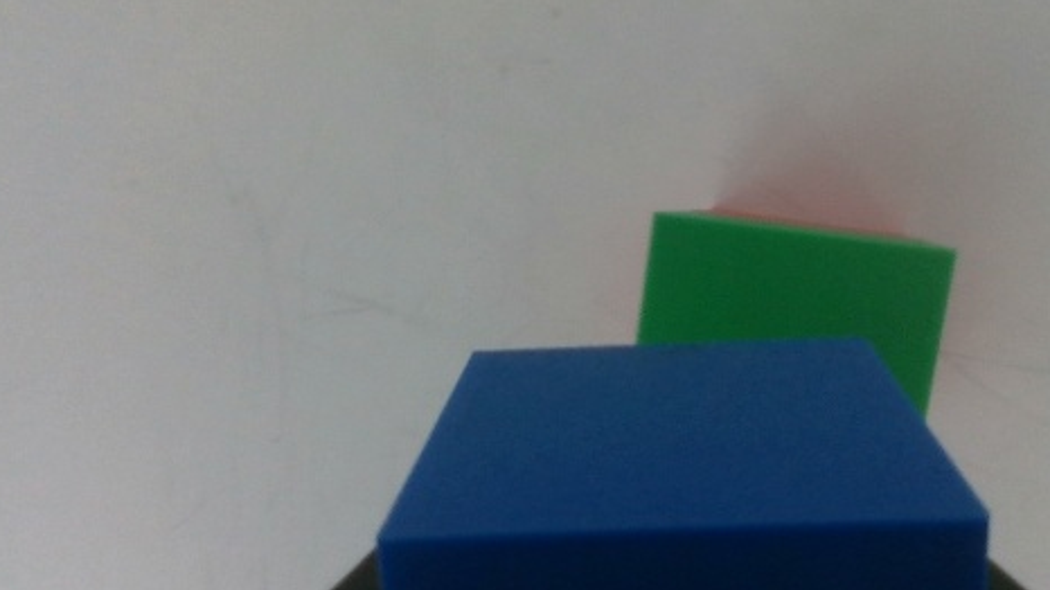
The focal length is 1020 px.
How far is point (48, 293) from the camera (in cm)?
27.0
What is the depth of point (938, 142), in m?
0.26
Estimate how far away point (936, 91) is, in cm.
25.4
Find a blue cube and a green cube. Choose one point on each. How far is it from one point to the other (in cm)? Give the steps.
Blue cube: pixel (683, 534), depth ≈ 8.9 cm
Green cube: pixel (753, 280), depth ≈ 18.0 cm
Difference in the image plane ≈ 3.2 cm
Depth difference = 18.0 - 8.9 = 9.1 cm
Distance = √(difference in the image plane² + depth difference²) = √(3.2² + 9.1²) = 9.6 cm
